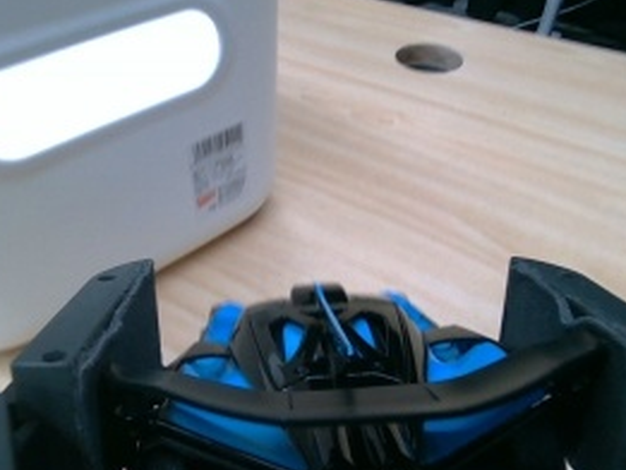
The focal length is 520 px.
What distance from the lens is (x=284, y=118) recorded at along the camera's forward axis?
1.090ft

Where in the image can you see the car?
(305, 430)

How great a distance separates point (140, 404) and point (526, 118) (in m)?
0.328

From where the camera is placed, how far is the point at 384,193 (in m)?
0.281

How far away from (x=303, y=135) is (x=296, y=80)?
0.070 m

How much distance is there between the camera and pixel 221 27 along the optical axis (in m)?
0.177

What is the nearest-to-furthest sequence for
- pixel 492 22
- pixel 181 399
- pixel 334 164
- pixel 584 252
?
1. pixel 181 399
2. pixel 584 252
3. pixel 334 164
4. pixel 492 22

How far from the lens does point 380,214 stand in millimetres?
268

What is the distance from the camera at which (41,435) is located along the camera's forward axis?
5.6 cm

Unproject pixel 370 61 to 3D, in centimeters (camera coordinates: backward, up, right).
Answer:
(-39.1, 12.8, 4.2)

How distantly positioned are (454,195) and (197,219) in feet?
0.451

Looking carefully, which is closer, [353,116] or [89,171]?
[89,171]

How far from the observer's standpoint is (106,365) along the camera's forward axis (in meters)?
0.063

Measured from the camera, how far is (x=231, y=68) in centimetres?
19.0

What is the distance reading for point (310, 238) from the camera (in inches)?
10.03

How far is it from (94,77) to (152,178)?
44 millimetres

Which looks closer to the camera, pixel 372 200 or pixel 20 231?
pixel 20 231

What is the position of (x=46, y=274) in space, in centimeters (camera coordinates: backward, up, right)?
(-18.1, -1.4, -9.6)
